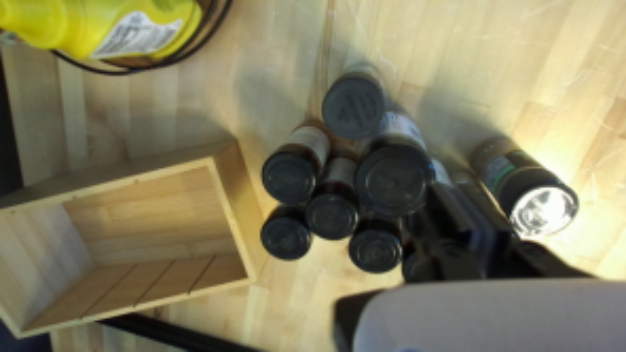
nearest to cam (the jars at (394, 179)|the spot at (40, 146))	The jars at (394, 179).
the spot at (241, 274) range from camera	15.0 inches.
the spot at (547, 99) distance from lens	12.1 inches.
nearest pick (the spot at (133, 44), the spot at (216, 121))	The spot at (133, 44).
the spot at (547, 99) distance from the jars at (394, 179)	7.5 inches.
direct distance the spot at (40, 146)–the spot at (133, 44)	10.9 inches.
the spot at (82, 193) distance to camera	12.9 inches.
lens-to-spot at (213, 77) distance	14.0 inches.
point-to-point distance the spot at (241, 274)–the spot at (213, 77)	8.4 inches.
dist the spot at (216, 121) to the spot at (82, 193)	5.8 inches.
